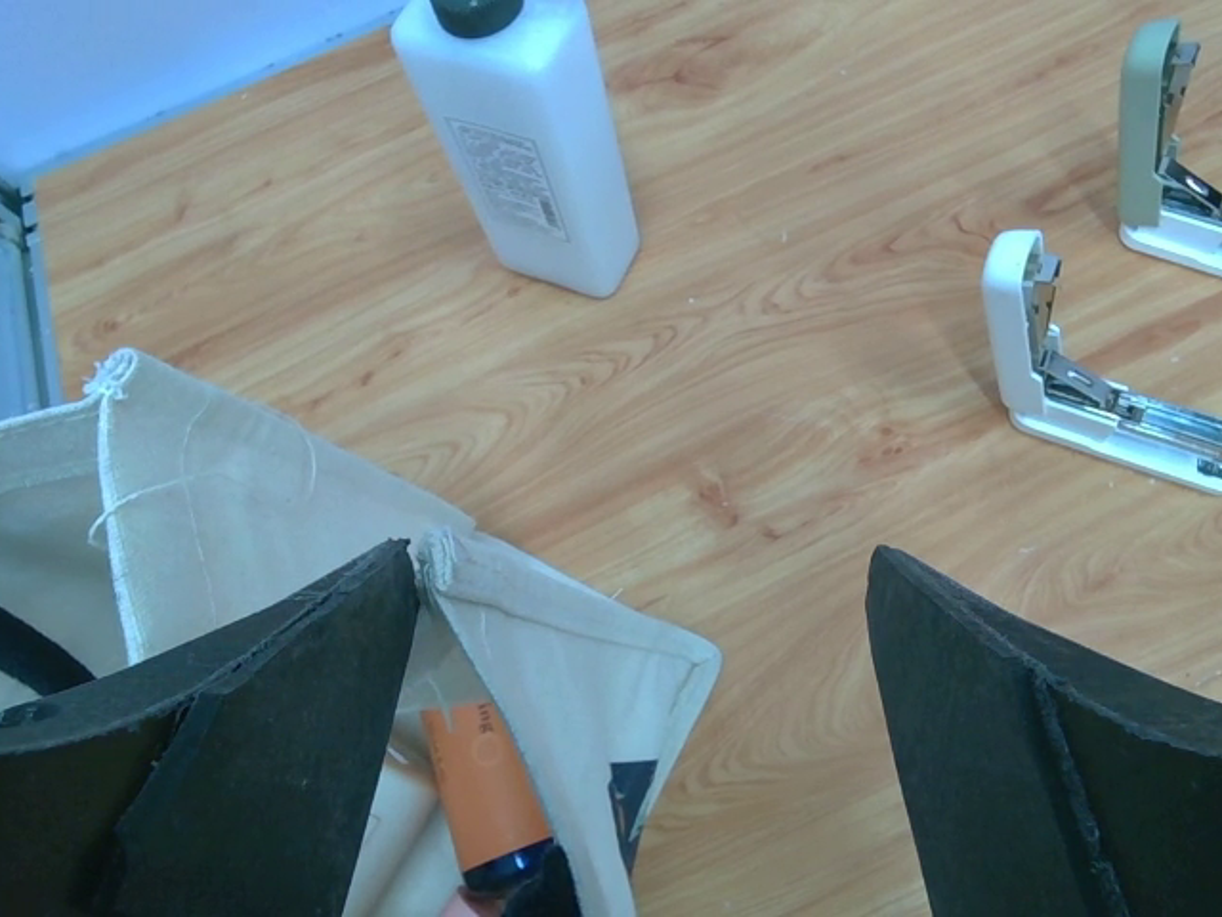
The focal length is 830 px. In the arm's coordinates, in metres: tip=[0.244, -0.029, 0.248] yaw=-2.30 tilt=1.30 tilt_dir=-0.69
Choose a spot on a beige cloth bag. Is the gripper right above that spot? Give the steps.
Beige cloth bag: at (62, 491)
Spot straight below the gripper: (729, 718)
Gap right in the image ≈ -0.132 m
Gap up in the image ≈ 0.023 m
Image right, in the arm's axes = (cos(yaw), sin(yaw)) = (cos(-2.30), sin(-2.30)) = (-0.666, -0.746)
Image up, in the arm's axes = (-sin(yaw), cos(yaw)) = (0.746, -0.666)
Move = gap right × image right + gap up × image up = -0.132 × (-0.666, -0.746) + 0.023 × (0.746, -0.666) = (0.105, 0.083) m
New position = tip + move = (0.244, -0.029) + (0.105, 0.083) = (0.349, 0.054) m
Distance to move = √(0.105² + 0.083²) = 0.134 m
Lined up (within 0.02 m)? 0.134 ≥ 0.02, so no
